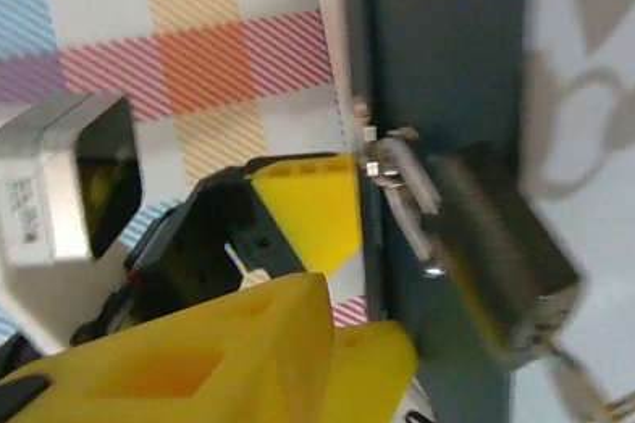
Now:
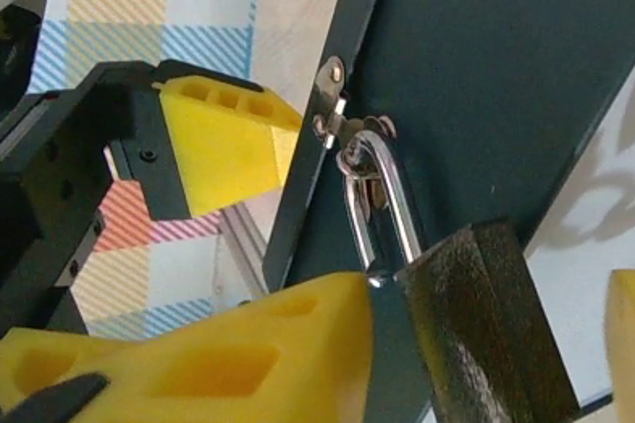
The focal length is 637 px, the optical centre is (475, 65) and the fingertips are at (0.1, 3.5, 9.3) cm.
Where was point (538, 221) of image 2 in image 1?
[520, 135]
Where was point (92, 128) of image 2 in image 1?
[208, 226]
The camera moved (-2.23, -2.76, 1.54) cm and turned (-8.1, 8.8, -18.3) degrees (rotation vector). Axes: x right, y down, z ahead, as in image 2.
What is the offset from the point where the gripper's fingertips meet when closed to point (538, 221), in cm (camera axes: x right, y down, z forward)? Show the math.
In image 1: (520, 135)
Lens distortion: small
Corrected for the turn = (520, 135) rotated by (8.1, -8.8, 18.3) degrees = (414, 41)
Parallax in y = 41 − 221 = -180 px
Pixels from centre = 41 − 65 = -24 px
Depth = (focal length × move down − pixels from centre × move ahead) ÷ parallax = (637 × (-2.76) − (-24) × 1.54) ÷ (-180) = (-1758.12 − (-36.96)) ÷ (-180) = -1721.16 ÷ (-180) = 9.6 cm
Right of the camera = (x − centre x) × depth ÷ focal length = (538 − 475) × 9.6 ÷ 637 = 0.9 cm
Down from the camera = (y − centre y) × depth ÷ focal length = (221 − 65) × 9.6 ÷ 637 = 2.4 cm
Offset = (right, down, depth) − fingertips = (0.9, 2.4, 9.6) − (0.1, 3.5, 9.3) = (0.8, -1.1, 0.3) cm
Between the fingers? maybe
